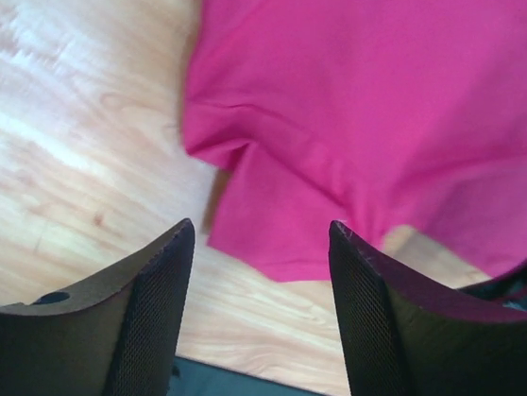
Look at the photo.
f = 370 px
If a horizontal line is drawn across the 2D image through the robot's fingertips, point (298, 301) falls below it.
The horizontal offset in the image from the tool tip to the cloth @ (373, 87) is 84 mm to the right.
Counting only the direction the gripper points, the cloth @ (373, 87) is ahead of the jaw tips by 153 mm.
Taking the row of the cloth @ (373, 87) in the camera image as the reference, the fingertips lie below it.
